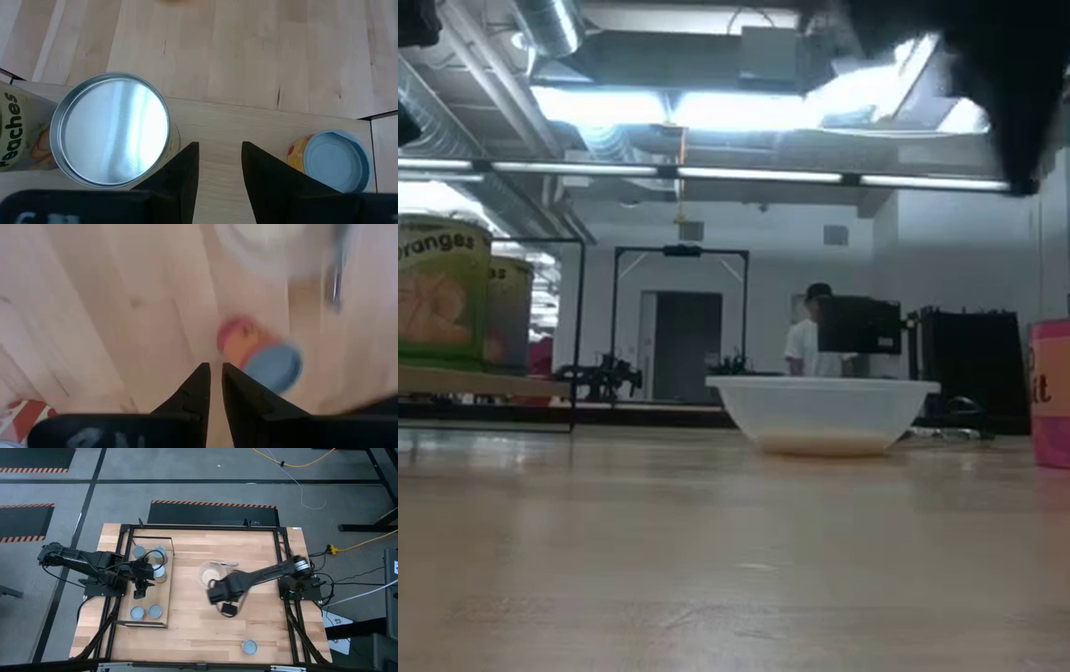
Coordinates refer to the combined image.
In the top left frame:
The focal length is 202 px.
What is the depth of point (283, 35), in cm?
29.9
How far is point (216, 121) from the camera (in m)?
0.22
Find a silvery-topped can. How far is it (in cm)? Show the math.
Pixel: (111, 137)
Edge pixels: (55, 159), (165, 104)
Span in pixels = √((165 − 55)² + (159 − 104)²) = 123 px
True span ≈ 6.9 cm
Depth = focal length × true span ÷ span in pixels = 202 × 6.9 ÷ 123 = 11.3 cm
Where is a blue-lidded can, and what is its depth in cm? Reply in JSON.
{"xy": [333, 160], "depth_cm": 19.0}
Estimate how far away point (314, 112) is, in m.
0.27
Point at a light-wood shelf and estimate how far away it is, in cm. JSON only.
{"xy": [217, 130], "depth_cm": 21.7}
